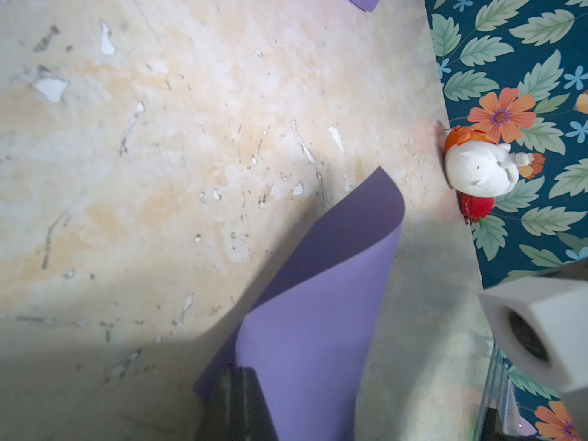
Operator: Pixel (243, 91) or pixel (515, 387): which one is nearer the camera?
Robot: Pixel (243, 91)
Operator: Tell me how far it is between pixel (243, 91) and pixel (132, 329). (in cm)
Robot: Roughly 9.1 cm
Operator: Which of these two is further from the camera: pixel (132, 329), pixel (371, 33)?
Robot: Pixel (371, 33)
